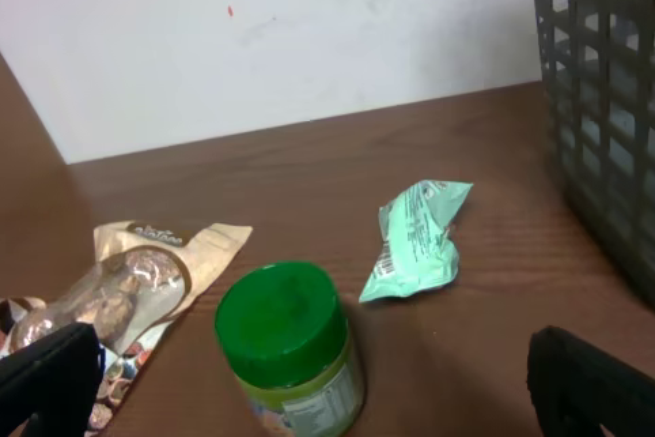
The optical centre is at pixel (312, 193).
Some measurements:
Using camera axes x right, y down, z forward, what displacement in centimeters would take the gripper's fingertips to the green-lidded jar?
-1.2, 3.5, 11.7

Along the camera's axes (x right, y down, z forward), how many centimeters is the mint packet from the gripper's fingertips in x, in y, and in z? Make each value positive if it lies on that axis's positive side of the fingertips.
7.0, 1.4, 19.7

